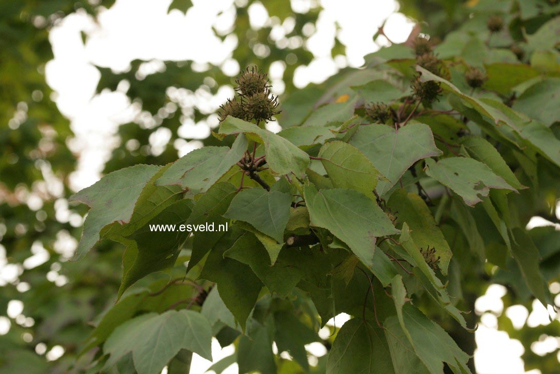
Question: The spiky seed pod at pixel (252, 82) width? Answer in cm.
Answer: 2.9 cm

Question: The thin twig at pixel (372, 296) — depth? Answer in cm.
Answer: 69.3 cm

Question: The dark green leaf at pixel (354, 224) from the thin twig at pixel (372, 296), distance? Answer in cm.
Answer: 8.9 cm

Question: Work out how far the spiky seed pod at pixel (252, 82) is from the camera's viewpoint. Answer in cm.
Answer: 70.4 cm

